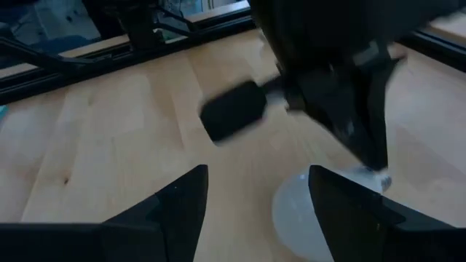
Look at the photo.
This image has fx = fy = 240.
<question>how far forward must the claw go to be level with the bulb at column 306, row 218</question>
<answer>5.3 cm</answer>
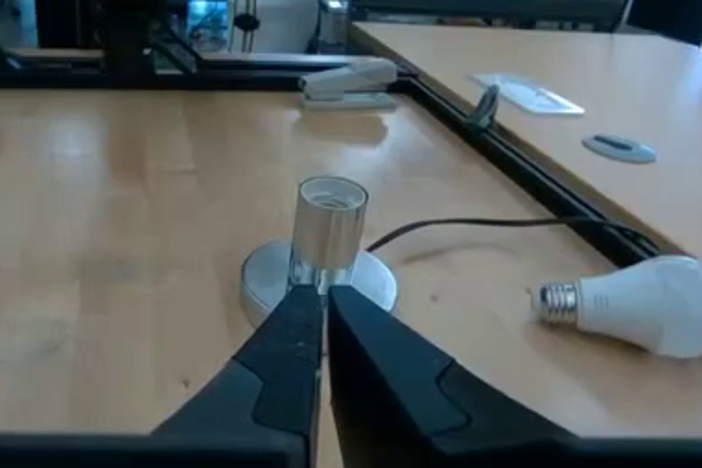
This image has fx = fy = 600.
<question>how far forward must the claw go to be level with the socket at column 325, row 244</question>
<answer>21.6 cm</answer>
